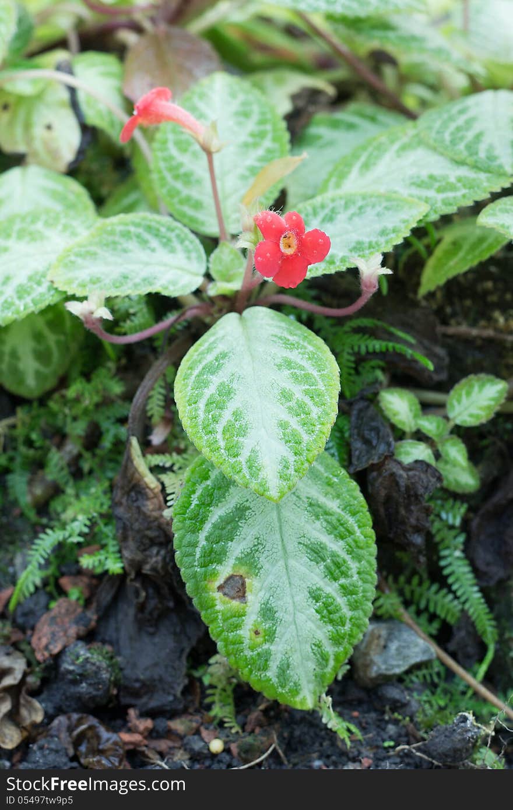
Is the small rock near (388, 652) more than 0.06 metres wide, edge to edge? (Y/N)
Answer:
N
